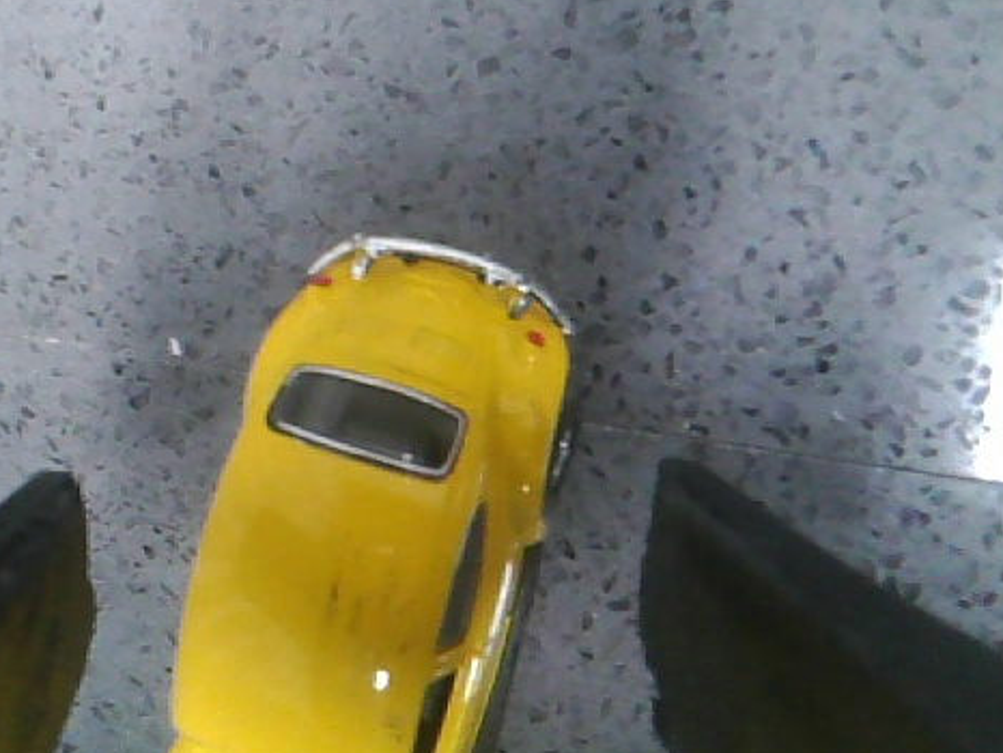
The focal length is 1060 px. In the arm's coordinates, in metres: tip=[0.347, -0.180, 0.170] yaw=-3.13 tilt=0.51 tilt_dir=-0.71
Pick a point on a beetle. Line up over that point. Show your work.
Beetle: pixel (366, 573)
Where the gripper would land: (384, 569)
Error right in the image ≈ -0.002 m
Error up in the image ≈ -0.001 m
Image right, in the arm's axes = (cos(yaw), sin(yaw)) = (cos(-3.13), sin(-3.13)) = (-1.000, -0.012)
Image up, in the arm's axes = (-sin(yaw), cos(yaw)) = (0.012, -1.000)
Move = error right * image right + error up * image up = -0.002 * (-1.000, -0.012) + (-0.001) * (0.012, -1.000) = (0.002, 0.001) m
Target = tip + move = (0.347, -0.180) + (0.002, 0.001) = (0.349, -0.179) m
Distance to move = sqrt(0.002^2 + 0.001^2) = 0.002 m
Lined up before the move (within 0.02 m)? 0.002 < 0.02, so yes
